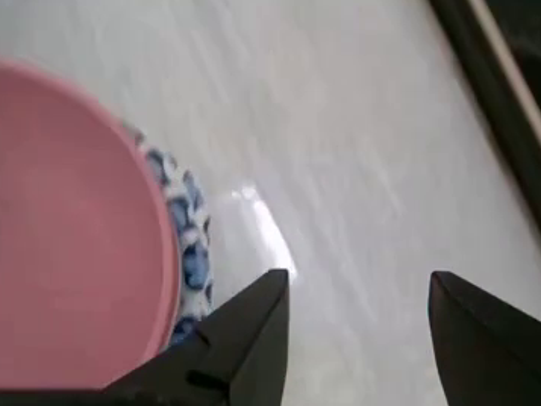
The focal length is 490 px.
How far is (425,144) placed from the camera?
0.34 m

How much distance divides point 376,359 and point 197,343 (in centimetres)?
24.8

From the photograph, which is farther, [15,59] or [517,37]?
[517,37]

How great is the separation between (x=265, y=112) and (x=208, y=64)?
2.03 inches

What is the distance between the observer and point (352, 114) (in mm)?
337

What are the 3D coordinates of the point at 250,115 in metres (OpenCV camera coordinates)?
(-0.013, -0.058, 0.330)

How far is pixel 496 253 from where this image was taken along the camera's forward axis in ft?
1.05

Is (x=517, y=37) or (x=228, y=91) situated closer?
(x=228, y=91)

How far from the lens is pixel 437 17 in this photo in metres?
0.36

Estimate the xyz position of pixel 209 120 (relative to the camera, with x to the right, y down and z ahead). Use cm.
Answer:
(-3.9, -5.4, 32.7)

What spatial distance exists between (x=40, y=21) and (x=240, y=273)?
0.697 feet

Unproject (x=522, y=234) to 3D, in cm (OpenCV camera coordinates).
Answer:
(17.4, 2.2, 32.5)

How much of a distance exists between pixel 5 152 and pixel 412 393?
25.2cm

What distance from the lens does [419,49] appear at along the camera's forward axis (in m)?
0.35

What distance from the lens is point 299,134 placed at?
33.0 centimetres

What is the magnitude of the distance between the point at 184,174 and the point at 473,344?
210 millimetres

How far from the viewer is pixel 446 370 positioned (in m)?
0.09

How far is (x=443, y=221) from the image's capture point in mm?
323

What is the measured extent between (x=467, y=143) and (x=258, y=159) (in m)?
0.15

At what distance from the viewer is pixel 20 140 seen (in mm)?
201

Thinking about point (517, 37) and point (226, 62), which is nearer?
point (226, 62)
